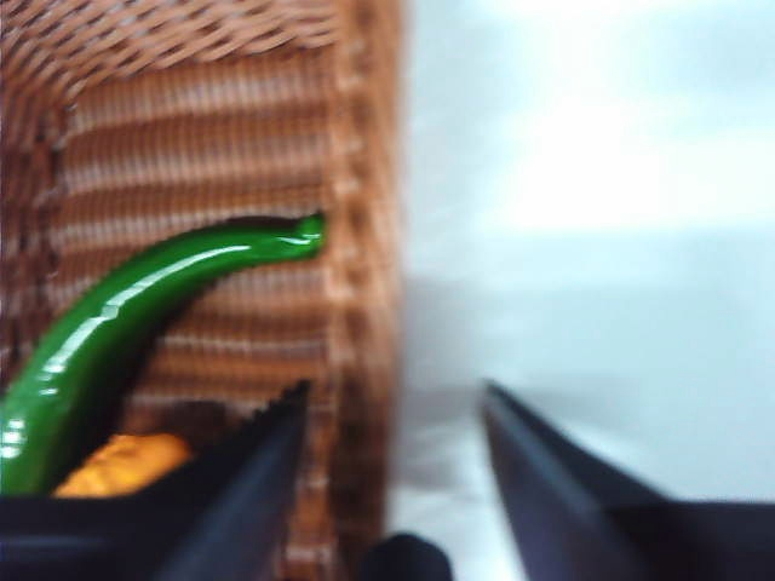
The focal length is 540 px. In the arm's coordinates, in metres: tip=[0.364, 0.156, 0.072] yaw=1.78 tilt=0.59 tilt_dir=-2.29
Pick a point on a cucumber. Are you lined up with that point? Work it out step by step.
Cucumber: pixel (133, 316)
Where the gripper would land: (461, 398)
Offset right in the picture ≈ -0.094 m
Offset up in the picture ≈ 0.025 m
Picture right, in the arm's axes = (cos(yaw), sin(yaw)) = (cos(1.78), sin(1.78)) = (-0.208, 0.978)
Picture up, in the arm's axes = (-sin(yaw), cos(yaw)) = (-0.978, -0.208)
Move = offset right × picture right + offset up × picture up = -0.094 × (-0.208, 0.978) + 0.025 × (-0.978, -0.208) = (-0.005, -0.097) m
New position = tip + move = (0.364, 0.156) + (-0.005, -0.097) = (0.359, 0.059) m
Distance to move = √((-0.005)² + (-0.097)²) = 0.097 m
Lined up (within 0.02 m)? 0.097 ≥ 0.02, so no
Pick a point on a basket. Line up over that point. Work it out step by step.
Basket: pixel (357, 242)
Where the gripper would land: (461, 398)
Offset right in the picture ≈ -0.008 m
Offset up in the picture ≈ 0.040 m
Picture right, in the arm's axes = (cos(yaw), sin(yaw)) = (cos(1.78), sin(1.78)) = (-0.208, 0.978)
Picture up, in the arm's axes = (-sin(yaw), cos(yaw)) = (-0.978, -0.208)
Move = offset right × picture right + offset up × picture up = -0.008 × (-0.208, 0.978) + 0.040 × (-0.978, -0.208) = (-0.037, -0.016) m
New position = tip + move = (0.364, 0.156) + (-0.037, -0.016) = (0.327, 0.140) m
Distance to move = √((-0.037)² + (-0.016)²) = 0.040 m
Already lined up (within 0.02 m)? 0.040 ≥ 0.02, so no
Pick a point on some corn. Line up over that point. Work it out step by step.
Corn: pixel (120, 465)
Where the gripper would land: (461, 398)
Offset right in the picture ≈ -0.089 m
Offset up in the picture ≈ -0.019 m
Picture right, in the arm's axes = (cos(yaw), sin(yaw)) = (cos(1.78), sin(1.78)) = (-0.208, 0.978)
Picture up, in the arm's axes = (-sin(yaw), cos(yaw)) = (-0.978, -0.208)
Move = offset right × picture right + offset up × picture up = -0.089 × (-0.208, 0.978) + (-0.019) × (-0.978, -0.208) = (0.037, -0.083) m
New position = tip + move = (0.364, 0.156) + (0.037, -0.083) = (0.401, 0.073) m
Distance to move = √(0.037² + (-0.083)²) = 0.091 m
Already lined up (within 0.02 m)? 0.091 ≥ 0.02, so no
